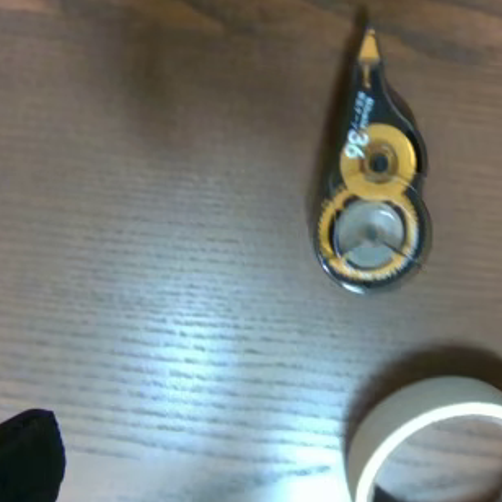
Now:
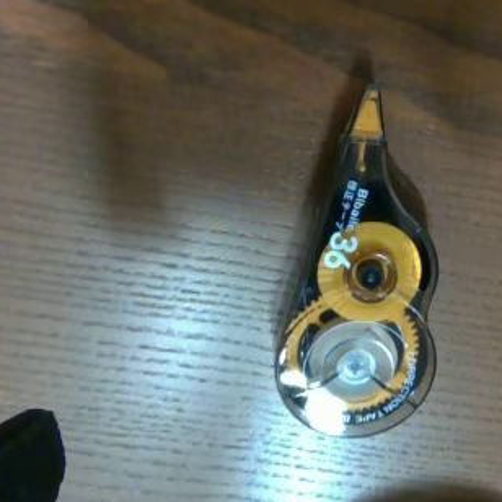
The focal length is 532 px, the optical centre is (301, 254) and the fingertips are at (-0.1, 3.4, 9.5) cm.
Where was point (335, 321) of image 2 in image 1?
[355, 203]
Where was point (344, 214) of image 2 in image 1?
[357, 116]
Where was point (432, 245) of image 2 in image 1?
[422, 140]
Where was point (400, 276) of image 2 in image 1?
[400, 164]
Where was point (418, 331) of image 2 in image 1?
[416, 207]
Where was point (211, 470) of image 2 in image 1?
[264, 342]
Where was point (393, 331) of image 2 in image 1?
[398, 208]
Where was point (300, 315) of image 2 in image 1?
[327, 201]
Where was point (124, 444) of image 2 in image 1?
[198, 322]
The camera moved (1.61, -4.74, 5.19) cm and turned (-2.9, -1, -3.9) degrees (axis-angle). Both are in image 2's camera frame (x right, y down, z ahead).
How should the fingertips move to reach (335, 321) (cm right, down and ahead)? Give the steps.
Same point in image 1: (355, 203)
Lens distortion: small
With the camera's turn undone = (355, 203) rotated by (2.9, 1, 3.9) degrees = (369, 180)
Disparity in y = 180 − 321 = -141 px
Pixels from centre = 180 − 254 = -74 px
Depth = (focal length × move down − pixels from centre × move ahead) ÷ disparity = (532 × (-4.74) − (-74) × 5.19) ÷ (-141) = (-2521.68 − (-384.06)) ÷ (-141) = -2137.62 ÷ (-141) = 15.2 cm
Right of the camera = (x − centre x) × depth ÷ focal length = (335 − 301) × 15.2 ÷ 532 = 1.0 cm
Down from the camera = (y − centre y) × depth ÷ focal length = (321 − 254) × 15.2 ÷ 532 = 1.9 cm
Offset = (right, down, depth) − fingertips = (1.0, 1.9, 15.2) − (-0.1, 3.4, 9.5) = (1.1, -1.5, 5.7) cm
Between the fingers? no
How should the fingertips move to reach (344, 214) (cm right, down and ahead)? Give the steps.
Same point in image 1: (357, 116)
Lens distortion: small
With the camera's turn undone = (357, 116) rotated by (2.9, 1, 3.9) degrees = (378, 91)
Disparity in y = 91 − 214 = -123 px
Pixels from centre = 91 − 254 = -163 px
Depth = (focal length × move down − pixels from centre × move ahead) ÷ disparity = (532 × (-4.74) − (-163) × 5.19) ÷ (-123) = (-2521.68 − (-845.97)) ÷ (-123) = -1675.71 ÷ (-123) = 13.6 cm
Right of the camera = (x − centre x) × depth ÷ focal length = (344 − 301) × 13.6 ÷ 532 = 1.1 cm
Down from the camera = (y − centre y) × depth ÷ focal length = (214 − 254) × 13.6 ÷ 532 = -1.0 cm
Offset = (right, down, depth) − fingertips = (1.1, -1.0, 13.6) − (-0.1, 3.4, 9.5) = (1.2, -4.4, 4.1) cm
Between the fingers? no
